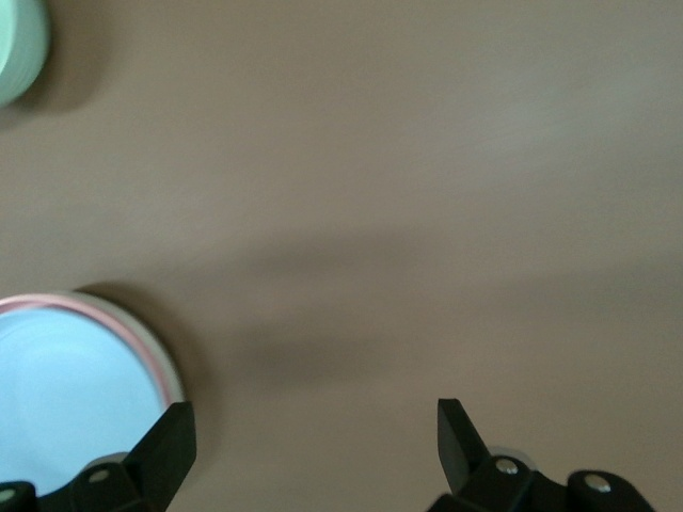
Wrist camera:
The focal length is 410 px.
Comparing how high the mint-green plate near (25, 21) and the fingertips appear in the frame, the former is higher.
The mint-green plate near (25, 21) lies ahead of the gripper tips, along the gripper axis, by 155 mm.
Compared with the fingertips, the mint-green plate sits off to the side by 214 mm to the left.
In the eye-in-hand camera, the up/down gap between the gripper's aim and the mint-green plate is 211 mm up.
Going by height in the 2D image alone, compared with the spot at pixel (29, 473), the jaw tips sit higher.
